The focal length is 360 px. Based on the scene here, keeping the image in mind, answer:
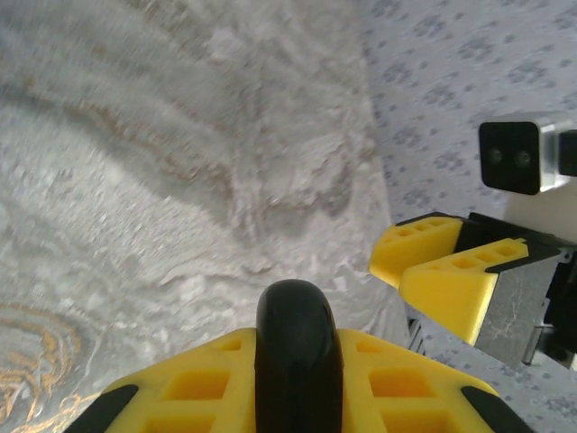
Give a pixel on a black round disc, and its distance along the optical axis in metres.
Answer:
(297, 347), 0.077 metres

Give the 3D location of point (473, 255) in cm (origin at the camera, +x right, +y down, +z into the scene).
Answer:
(8.8, 1.9, 17.1)

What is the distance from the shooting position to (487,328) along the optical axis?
0.158 m

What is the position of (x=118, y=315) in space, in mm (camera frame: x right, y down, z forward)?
(-101, 57, 204)

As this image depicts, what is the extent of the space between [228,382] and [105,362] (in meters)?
0.168

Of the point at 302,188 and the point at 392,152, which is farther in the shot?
the point at 392,152

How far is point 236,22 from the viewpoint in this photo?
1.046ft

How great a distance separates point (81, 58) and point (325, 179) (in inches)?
11.39

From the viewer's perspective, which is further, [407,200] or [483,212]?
[407,200]

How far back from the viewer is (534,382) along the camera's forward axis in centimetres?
64.1

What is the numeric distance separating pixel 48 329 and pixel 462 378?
19.0 cm

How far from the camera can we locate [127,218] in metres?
0.215

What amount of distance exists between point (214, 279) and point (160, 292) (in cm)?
4.7

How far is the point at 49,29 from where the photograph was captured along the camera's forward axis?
187mm

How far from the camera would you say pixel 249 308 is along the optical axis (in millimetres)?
298

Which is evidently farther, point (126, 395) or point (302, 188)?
point (302, 188)

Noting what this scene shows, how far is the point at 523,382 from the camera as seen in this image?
0.650m

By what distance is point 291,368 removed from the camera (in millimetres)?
74
